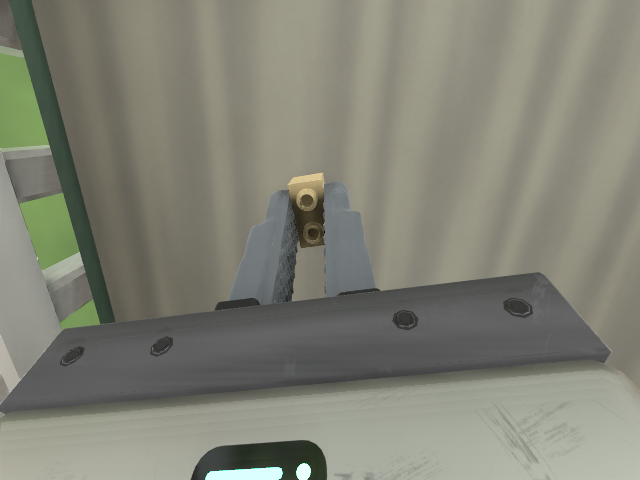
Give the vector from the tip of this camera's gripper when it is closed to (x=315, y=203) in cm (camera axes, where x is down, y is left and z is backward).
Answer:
(0.2, -0.2, 1.6)

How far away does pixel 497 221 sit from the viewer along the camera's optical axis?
0.814 feet

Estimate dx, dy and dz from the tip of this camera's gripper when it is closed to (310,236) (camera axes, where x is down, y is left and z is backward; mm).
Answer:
(16, 0, 6)

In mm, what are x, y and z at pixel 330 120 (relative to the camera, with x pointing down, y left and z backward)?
(-89, -8, -227)

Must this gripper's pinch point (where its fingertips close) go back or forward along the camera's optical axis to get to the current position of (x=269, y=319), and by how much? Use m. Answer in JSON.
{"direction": "back", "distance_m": 0.087}

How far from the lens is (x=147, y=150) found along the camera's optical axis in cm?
24.0

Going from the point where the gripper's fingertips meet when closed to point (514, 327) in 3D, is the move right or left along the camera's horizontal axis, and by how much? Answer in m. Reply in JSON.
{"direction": "right", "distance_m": 0.039}

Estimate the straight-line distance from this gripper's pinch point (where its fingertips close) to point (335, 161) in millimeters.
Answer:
97

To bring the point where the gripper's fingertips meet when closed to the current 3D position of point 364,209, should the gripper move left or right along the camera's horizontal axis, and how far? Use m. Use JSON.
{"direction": "right", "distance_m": 0.041}

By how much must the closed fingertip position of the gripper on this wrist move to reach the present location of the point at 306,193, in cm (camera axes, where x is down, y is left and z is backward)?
(-0.3, 0.2, 1.7)

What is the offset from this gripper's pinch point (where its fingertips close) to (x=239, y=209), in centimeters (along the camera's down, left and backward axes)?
(-0.7, 6.3, -10.3)

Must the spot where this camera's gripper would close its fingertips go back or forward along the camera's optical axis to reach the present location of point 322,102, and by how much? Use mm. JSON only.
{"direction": "forward", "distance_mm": 71}

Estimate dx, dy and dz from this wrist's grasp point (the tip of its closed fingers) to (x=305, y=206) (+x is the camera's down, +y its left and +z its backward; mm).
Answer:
(3, 2, 14)

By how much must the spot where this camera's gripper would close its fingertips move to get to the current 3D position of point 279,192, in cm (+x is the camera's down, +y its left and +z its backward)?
(-0.4, 1.5, 0.8)

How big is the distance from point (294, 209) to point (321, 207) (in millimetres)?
13

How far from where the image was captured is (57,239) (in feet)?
5.844

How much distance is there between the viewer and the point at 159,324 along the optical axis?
6.9 centimetres

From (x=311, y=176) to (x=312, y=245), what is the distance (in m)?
0.033

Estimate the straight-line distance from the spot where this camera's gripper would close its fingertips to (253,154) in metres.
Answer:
0.110

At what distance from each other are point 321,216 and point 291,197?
0.054ft
